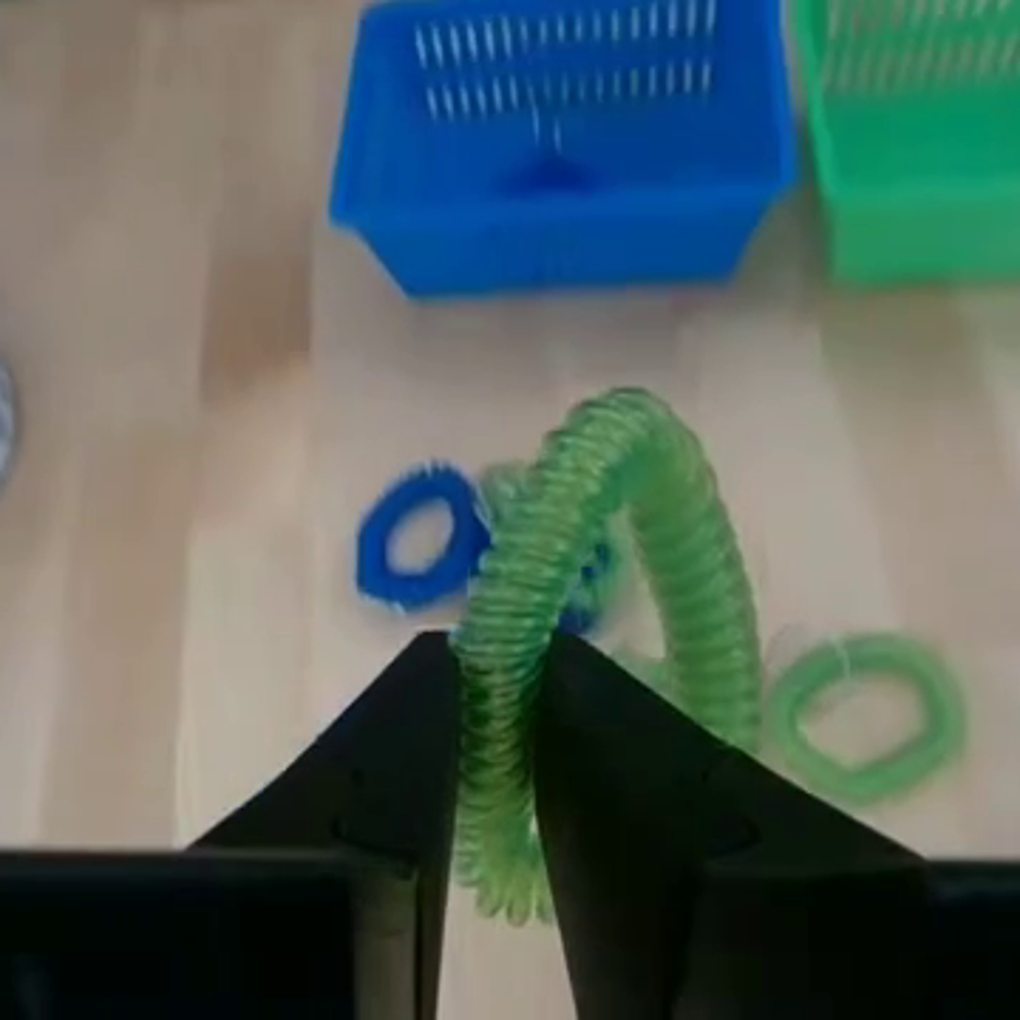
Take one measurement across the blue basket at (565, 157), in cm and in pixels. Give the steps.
Physical span ≈ 15.2 cm
Edges: (341, 148), (791, 148)
Apparent span = 791 - 341 = 450 px
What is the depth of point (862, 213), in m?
0.281
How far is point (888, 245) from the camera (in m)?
0.297
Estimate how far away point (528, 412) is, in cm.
33.3
